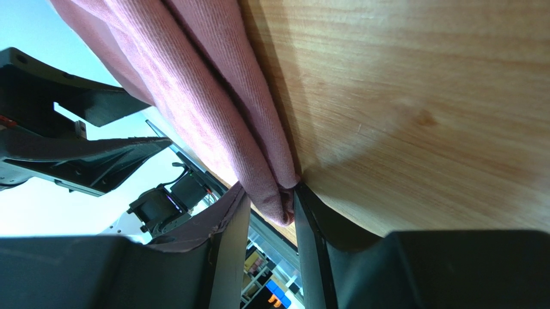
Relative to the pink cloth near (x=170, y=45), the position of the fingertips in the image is lower.
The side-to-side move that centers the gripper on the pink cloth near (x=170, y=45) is 3.1cm to the left.
